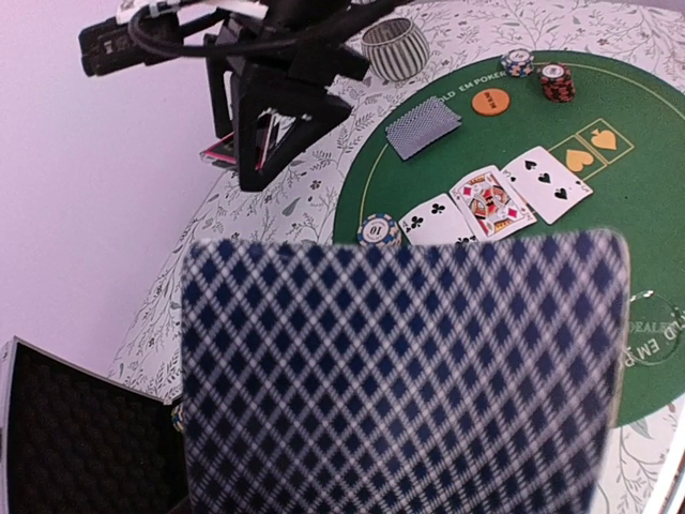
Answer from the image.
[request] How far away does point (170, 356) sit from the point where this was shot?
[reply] 466 millimeters
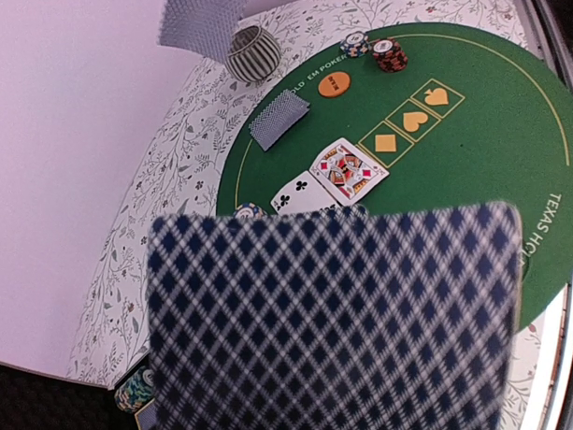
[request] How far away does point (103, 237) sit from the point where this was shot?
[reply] 579 millimeters
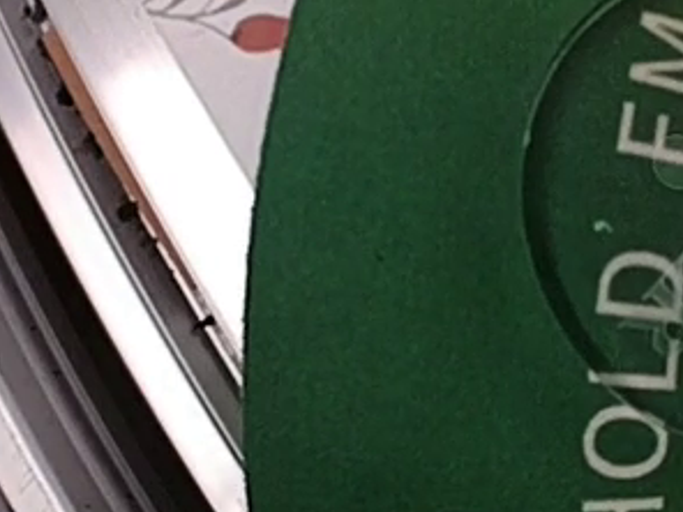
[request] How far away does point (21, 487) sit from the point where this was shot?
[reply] 108 millimeters
